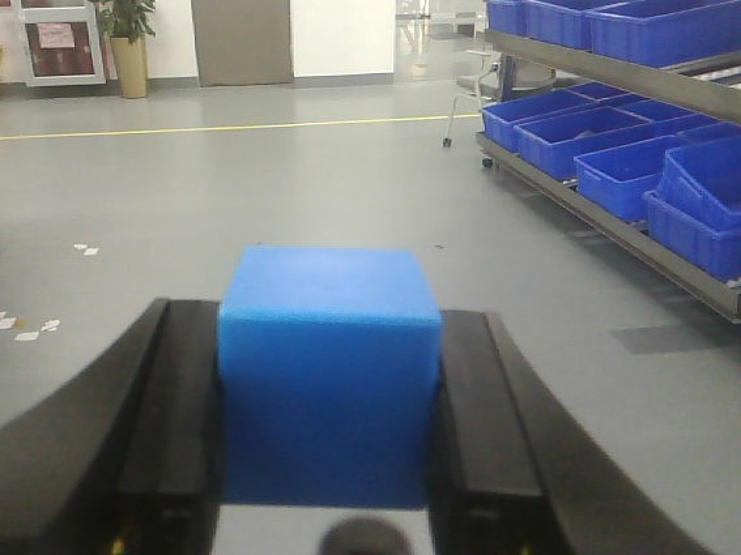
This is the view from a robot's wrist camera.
How much jaw opening does the blue block at x=329, y=332 require?
Answer: About 3.1 cm.
Find the distance between the big blue plastic bin at x=617, y=182 and the camera.
Answer: About 215.8 cm.
If I'm looking through this camera, how far away is the blue block at x=329, y=332?
Answer: About 9.3 cm.
